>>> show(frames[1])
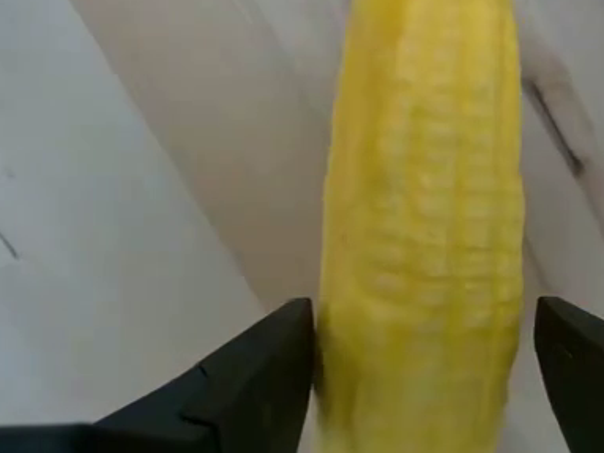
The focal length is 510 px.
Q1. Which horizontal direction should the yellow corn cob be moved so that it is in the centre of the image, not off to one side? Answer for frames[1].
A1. left

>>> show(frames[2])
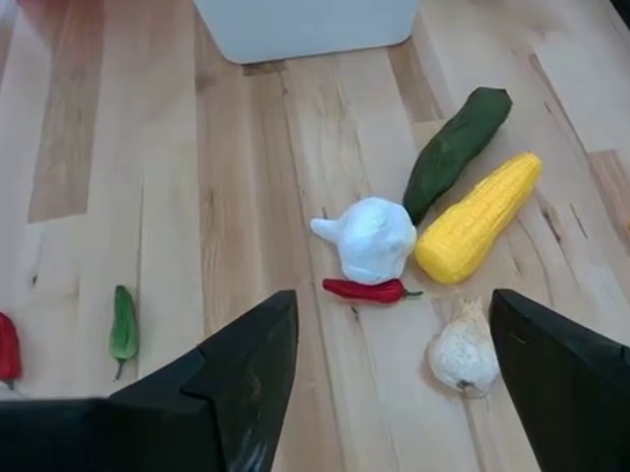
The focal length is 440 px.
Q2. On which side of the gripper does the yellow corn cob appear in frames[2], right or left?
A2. right

